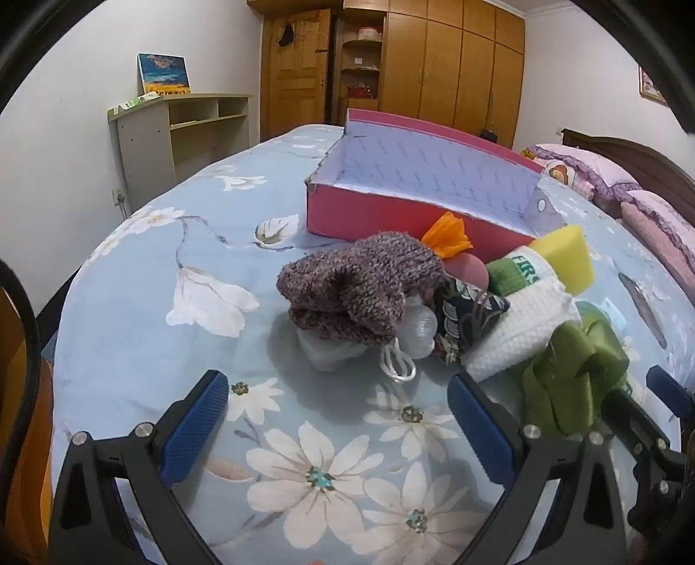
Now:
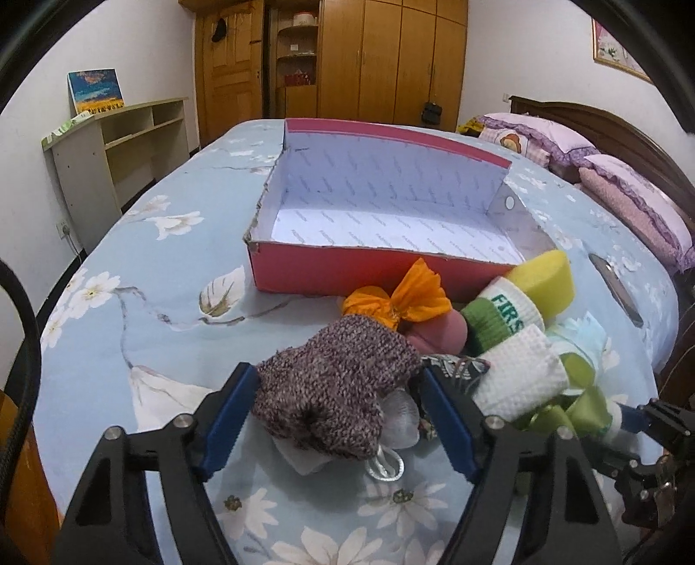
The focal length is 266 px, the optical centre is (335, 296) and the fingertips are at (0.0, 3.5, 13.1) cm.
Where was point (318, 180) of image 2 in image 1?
[371, 166]
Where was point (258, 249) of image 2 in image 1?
[316, 190]
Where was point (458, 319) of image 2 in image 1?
[479, 264]
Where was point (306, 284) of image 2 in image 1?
[351, 231]
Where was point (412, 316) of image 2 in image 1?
[439, 254]
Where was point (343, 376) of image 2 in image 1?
[374, 266]
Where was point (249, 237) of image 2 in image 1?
[310, 180]
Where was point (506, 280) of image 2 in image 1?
[527, 248]
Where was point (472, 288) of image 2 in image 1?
[496, 254]
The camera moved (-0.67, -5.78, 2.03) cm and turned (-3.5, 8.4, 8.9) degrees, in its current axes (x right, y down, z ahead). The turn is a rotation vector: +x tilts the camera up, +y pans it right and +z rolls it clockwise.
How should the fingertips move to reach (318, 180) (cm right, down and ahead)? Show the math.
Same point in image 1: (371, 166)
Lens distortion: too large to triangulate
Estimated depth ~ 29.2 cm
Right of the camera ~ -2.0 cm
Down from the camera ~ -13.7 cm
Offset = (right, down, depth) - fingertips = (-2.0, -13.7, 29.2) - (0.0, 3.5, 13.1) = (-2.0, -17.2, 16.1) cm
Would closing now pinch that exact spot? no
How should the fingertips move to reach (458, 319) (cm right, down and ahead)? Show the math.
Same point in image 1: (479, 264)
Lens distortion: too large to triangulate
Estimated depth ~ 15.1 cm
Right of the camera ~ 7.5 cm
Down from the camera ~ 1.4 cm
Offset = (right, down, depth) - fingertips = (7.5, 1.4, 15.1) - (0.0, 3.5, 13.1) = (7.5, -2.1, 2.0) cm
Would closing now pinch that exact spot? no
